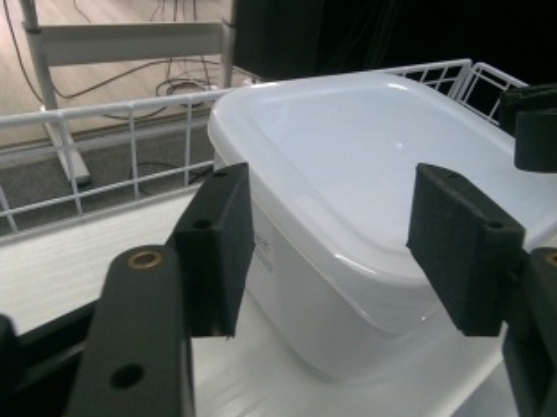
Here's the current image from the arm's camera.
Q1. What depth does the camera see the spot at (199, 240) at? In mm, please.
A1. Depth: 80 mm.

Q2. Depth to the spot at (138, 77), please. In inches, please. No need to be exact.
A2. Approximately 80 in.

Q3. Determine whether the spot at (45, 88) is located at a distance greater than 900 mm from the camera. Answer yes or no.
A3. yes

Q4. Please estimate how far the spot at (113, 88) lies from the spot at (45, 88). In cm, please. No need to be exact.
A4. Approximately 48 cm.

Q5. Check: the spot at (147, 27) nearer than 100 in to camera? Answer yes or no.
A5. yes

